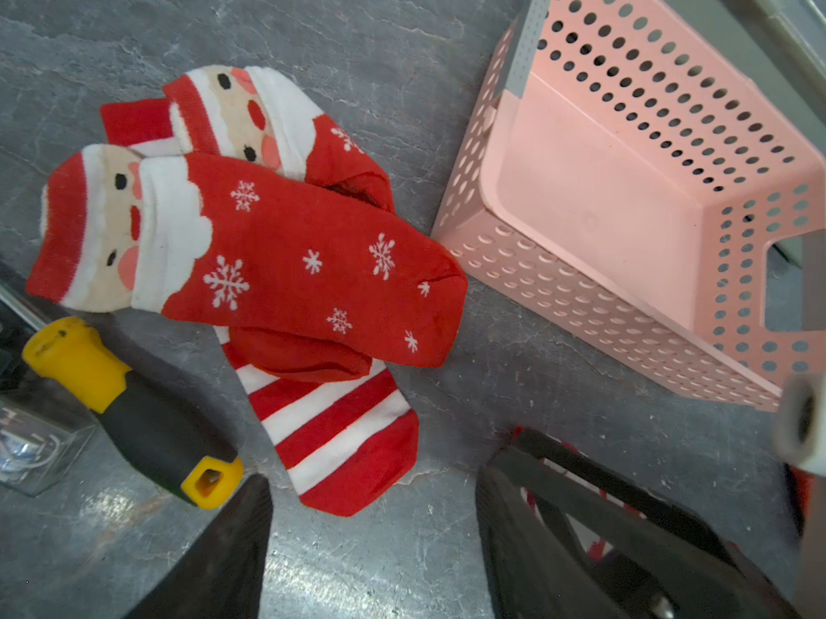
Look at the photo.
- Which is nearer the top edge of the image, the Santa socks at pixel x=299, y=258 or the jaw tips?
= the Santa socks at pixel x=299, y=258
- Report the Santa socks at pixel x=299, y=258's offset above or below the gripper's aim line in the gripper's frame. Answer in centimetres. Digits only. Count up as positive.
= 2.5
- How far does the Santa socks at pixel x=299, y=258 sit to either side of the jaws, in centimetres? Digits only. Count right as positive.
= -3.7
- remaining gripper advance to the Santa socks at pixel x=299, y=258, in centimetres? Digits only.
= 10.8
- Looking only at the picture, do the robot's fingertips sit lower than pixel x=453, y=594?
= no
